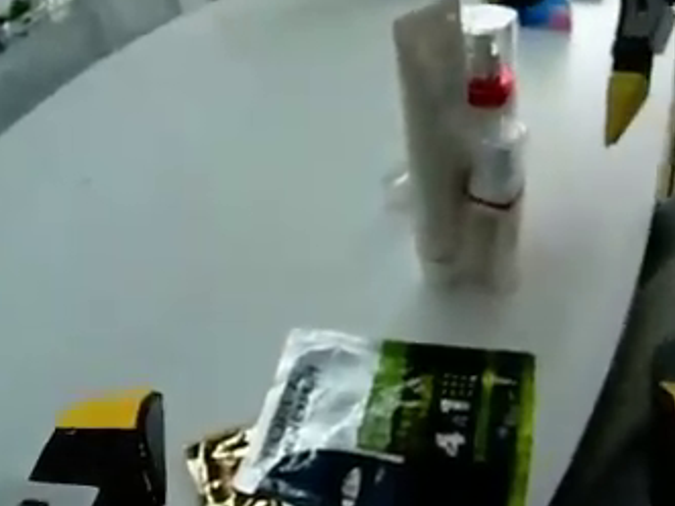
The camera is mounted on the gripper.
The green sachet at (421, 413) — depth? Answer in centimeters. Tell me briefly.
23.3 centimeters from the camera.
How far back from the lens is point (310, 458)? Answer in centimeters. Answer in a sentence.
The camera is 23.0 centimeters from point (310, 458).
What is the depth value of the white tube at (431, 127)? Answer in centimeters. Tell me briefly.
Estimated at 19.5 centimeters.
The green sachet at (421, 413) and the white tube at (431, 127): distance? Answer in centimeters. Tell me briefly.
Estimated: 15.6 centimeters.
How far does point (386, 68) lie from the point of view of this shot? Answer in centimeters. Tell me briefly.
About 53.2 centimeters from the camera.
